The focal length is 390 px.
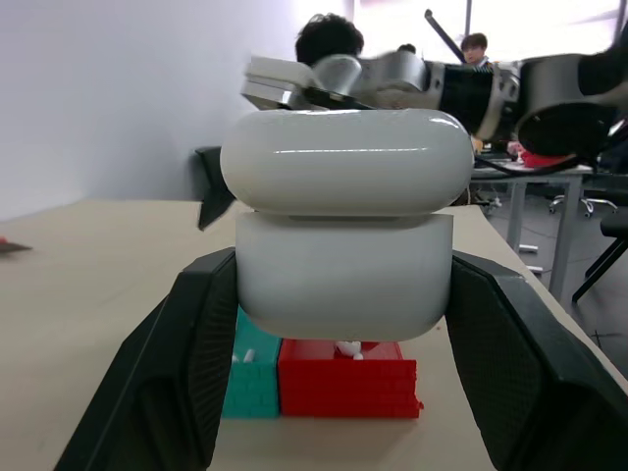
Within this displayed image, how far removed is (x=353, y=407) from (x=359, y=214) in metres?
0.185

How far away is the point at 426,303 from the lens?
85 mm

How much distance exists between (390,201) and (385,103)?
0.815ft

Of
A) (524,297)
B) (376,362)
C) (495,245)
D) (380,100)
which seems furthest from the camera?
(495,245)

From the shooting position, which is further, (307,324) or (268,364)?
(268,364)

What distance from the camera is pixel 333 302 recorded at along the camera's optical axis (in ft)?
0.282

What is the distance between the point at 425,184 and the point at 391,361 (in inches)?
6.40

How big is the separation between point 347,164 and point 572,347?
50 mm

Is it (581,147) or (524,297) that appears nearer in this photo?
(524,297)

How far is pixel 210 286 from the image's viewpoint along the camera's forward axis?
75 mm

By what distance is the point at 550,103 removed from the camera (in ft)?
0.912

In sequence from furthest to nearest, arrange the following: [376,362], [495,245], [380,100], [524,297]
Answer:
[495,245], [380,100], [376,362], [524,297]

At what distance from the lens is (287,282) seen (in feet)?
0.284

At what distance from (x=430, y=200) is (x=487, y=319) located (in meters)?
0.026

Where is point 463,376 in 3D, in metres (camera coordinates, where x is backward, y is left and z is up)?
(-0.084, -0.033, -0.030)

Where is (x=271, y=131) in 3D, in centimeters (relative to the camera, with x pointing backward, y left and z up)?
(-8.1, 0.9, 2.2)

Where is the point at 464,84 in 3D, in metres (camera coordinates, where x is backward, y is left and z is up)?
(-0.297, -0.117, 0.118)

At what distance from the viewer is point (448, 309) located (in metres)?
0.092

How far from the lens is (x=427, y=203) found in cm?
8.1

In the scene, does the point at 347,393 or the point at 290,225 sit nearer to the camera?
the point at 290,225

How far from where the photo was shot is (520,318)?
6.4 centimetres

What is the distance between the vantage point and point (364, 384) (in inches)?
8.83

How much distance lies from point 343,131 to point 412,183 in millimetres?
18
